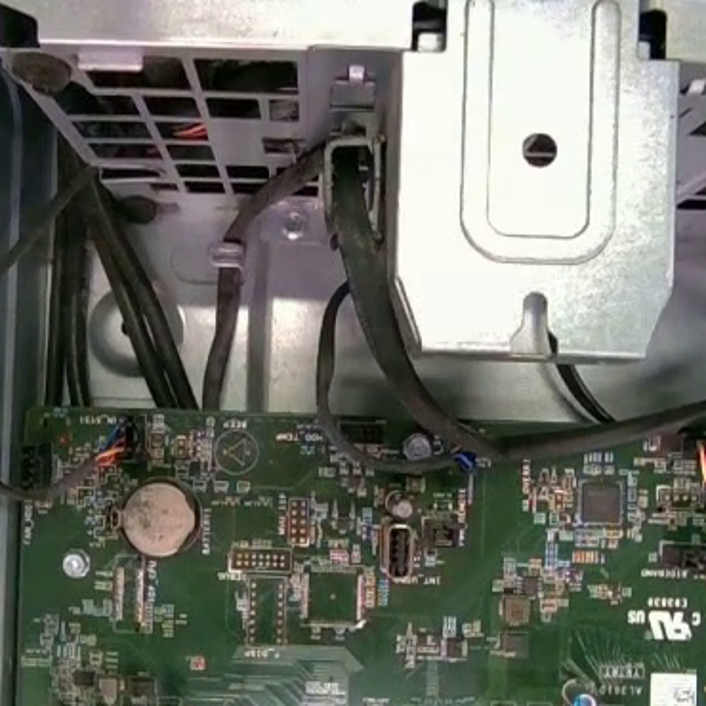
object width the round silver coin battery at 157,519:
0.022 m
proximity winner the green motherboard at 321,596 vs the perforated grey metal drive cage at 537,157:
The perforated grey metal drive cage
